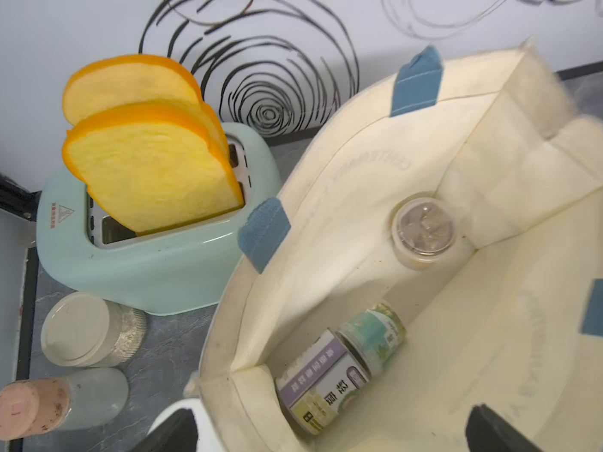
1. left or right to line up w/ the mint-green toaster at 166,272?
Left.
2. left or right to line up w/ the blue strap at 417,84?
Right.
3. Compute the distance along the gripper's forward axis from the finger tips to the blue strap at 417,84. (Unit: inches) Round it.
7in.
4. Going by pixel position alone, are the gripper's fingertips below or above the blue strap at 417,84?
Below.
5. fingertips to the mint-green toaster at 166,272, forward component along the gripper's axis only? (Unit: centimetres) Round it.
17cm.
